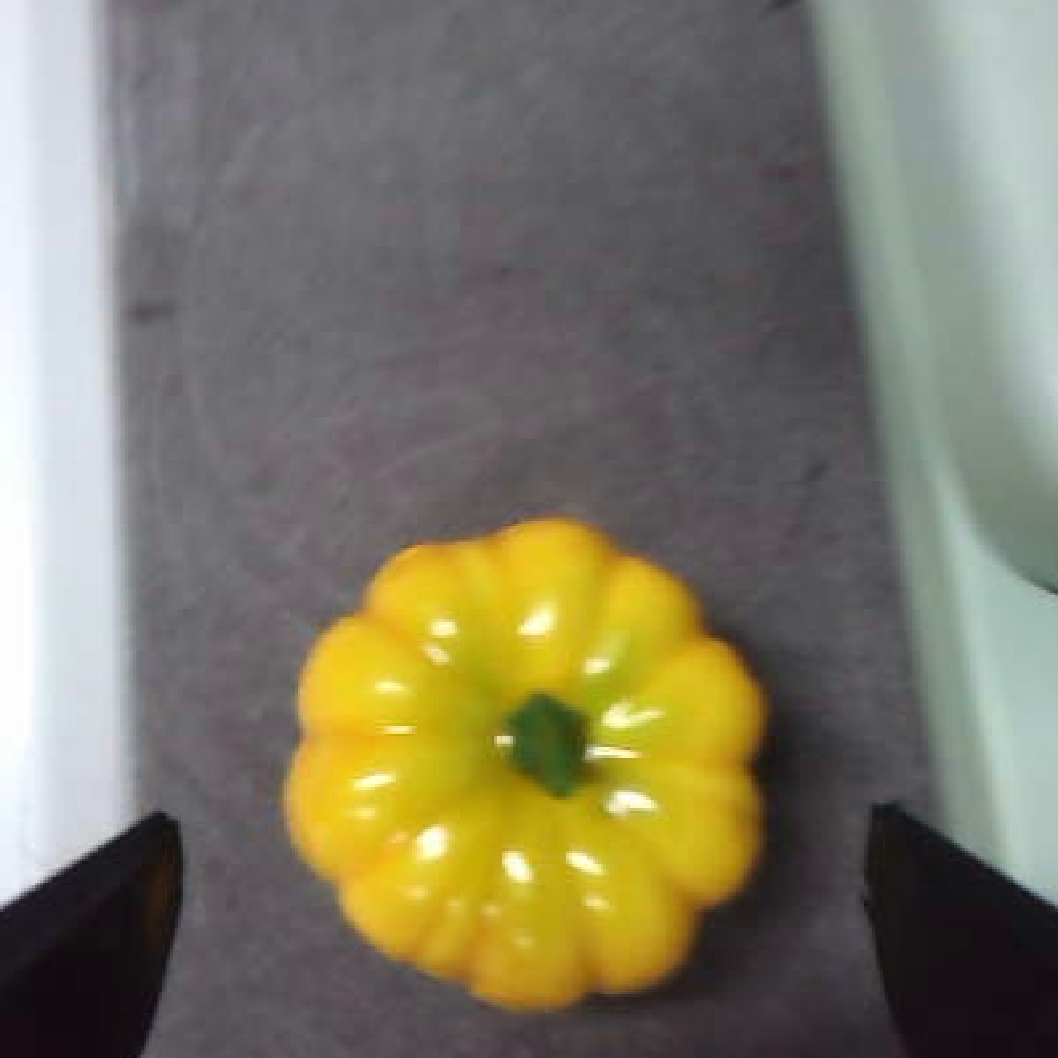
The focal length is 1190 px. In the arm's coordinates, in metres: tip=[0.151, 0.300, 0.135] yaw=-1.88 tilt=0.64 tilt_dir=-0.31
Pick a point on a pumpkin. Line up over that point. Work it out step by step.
Pumpkin: at (530, 761)
Where the gripper would land: (525, 863)
Offset right in the picture ≈ 0.001 m
Offset up in the picture ≈ 0.015 m
Picture right, in the arm's axes = (cos(yaw), sin(yaw)) = (cos(-1.88), sin(-1.88)) = (-0.304, -0.953)
Picture up, in the arm's axes = (-sin(yaw), cos(yaw)) = (0.953, -0.304)
Move = offset right × picture right + offset up × picture up = 0.001 × (-0.304, -0.953) + 0.015 × (0.953, -0.304) = (0.014, -0.006) m
Target = tip + move = (0.151, 0.300) + (0.014, -0.006) = (0.165, 0.294) m
Distance to move = √(0.014² + (-0.006)²) = 0.015 m
Lined up before the move (within 0.02 m)? 0.015 < 0.02, so yes
